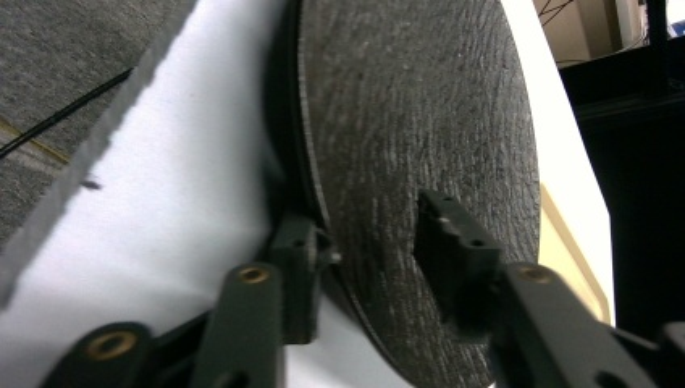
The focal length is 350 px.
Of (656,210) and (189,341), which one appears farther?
(656,210)

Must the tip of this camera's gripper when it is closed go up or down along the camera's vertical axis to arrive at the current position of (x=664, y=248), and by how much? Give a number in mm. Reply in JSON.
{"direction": "down", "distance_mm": 139}

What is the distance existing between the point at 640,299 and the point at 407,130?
118.4 centimetres

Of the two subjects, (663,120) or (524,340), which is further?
(663,120)

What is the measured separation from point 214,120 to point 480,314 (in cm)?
8.3

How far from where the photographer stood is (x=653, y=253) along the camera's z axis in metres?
0.963

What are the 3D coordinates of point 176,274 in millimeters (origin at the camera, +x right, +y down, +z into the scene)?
(-40, 19, 85)

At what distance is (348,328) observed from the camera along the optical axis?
13.0 centimetres

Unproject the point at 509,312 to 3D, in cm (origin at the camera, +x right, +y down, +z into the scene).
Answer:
(3.1, 2.2, 6.4)

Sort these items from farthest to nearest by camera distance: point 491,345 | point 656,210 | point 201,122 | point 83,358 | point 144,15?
point 656,210 → point 144,15 → point 201,122 → point 491,345 → point 83,358

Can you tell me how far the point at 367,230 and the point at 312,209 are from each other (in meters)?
0.031

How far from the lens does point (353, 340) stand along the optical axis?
13.2 centimetres

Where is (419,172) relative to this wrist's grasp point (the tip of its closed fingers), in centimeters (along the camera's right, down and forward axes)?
(2.0, -1.6, 2.2)

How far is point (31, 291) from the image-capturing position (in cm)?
6.4

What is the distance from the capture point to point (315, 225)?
3.26 inches

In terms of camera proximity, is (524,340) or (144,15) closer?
(524,340)

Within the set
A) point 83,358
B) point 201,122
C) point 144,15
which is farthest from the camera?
point 144,15

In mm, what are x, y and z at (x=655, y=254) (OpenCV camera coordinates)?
(863, 166, 961)

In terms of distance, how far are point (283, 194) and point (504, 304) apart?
0.234 feet

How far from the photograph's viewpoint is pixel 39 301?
65 mm

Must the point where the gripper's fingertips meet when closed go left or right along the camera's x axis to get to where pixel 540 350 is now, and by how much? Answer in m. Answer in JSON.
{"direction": "right", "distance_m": 0.020}

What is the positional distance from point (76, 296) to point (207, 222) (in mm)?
31

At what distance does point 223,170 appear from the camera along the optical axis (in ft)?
0.319

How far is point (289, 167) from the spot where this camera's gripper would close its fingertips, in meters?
0.032

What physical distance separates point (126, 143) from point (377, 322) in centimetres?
7.7

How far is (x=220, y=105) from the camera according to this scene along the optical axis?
0.322 ft

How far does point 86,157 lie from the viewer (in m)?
0.076
